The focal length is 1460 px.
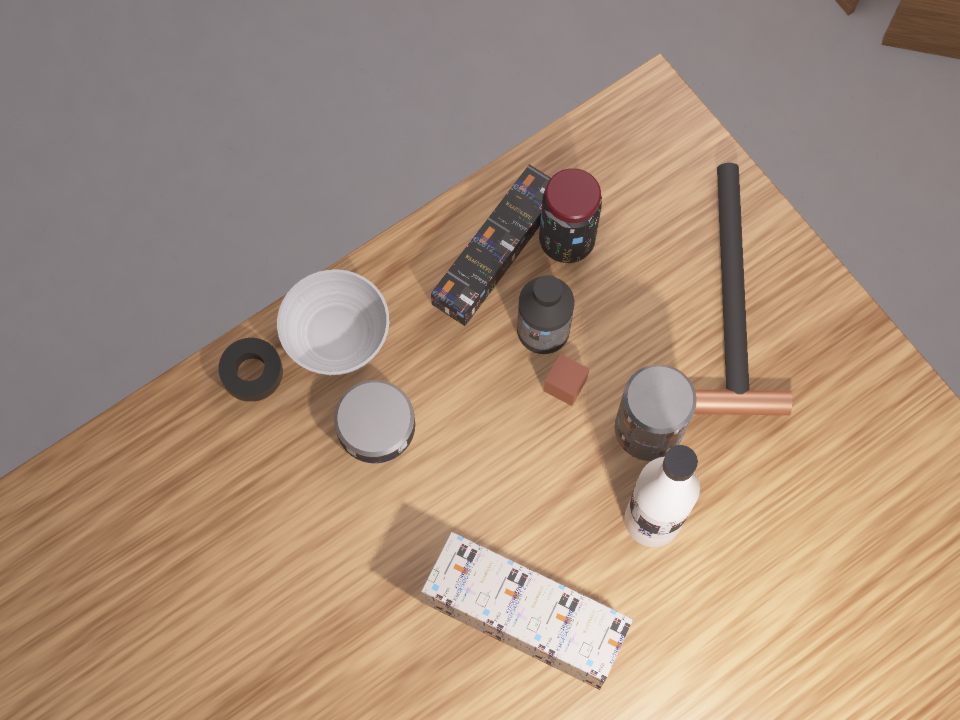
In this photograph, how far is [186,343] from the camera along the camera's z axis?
2487mm

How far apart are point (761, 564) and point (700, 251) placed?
0.359 m

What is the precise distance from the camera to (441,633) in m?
1.504

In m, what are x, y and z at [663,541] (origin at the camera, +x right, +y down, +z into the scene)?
(0.190, 0.187, 1.512)

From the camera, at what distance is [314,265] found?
253.4 cm

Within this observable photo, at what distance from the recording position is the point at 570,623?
4.716 feet

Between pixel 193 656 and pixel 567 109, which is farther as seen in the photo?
pixel 567 109

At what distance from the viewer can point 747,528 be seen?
1.541m

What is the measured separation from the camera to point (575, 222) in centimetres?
153.8

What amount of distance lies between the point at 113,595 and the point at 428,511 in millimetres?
338

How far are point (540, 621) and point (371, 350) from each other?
354 millimetres

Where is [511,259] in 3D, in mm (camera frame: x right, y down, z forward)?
(35, -112, 1625)

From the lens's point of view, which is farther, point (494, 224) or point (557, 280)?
point (494, 224)

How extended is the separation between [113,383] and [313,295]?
3.156 ft

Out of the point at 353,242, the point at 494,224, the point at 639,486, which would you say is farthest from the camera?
the point at 353,242

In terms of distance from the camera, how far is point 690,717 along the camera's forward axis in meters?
1.476

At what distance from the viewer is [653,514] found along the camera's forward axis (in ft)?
4.633
